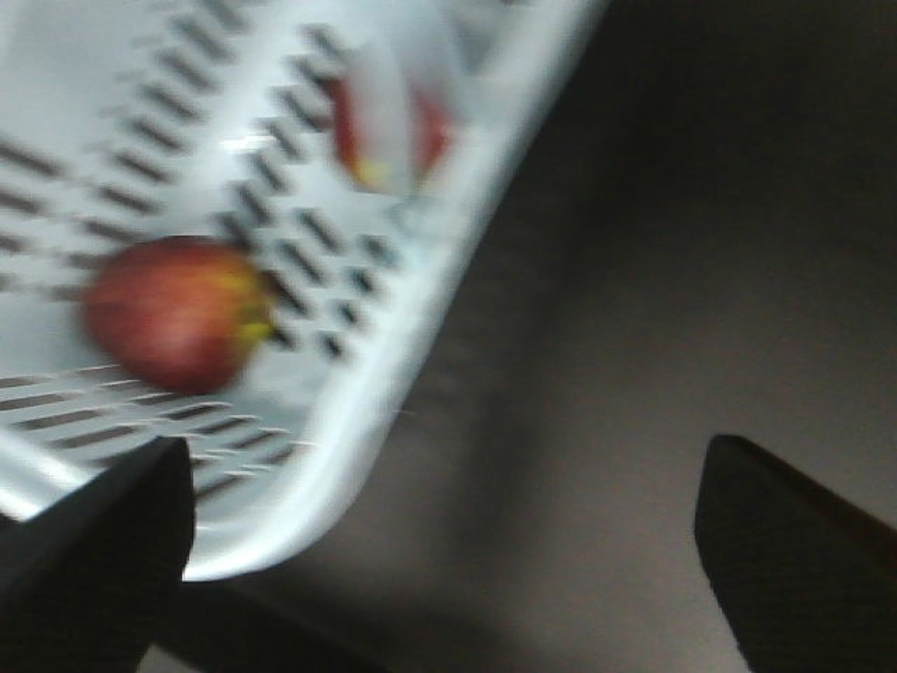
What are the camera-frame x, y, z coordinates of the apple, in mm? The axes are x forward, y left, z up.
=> (299, 115, 4)
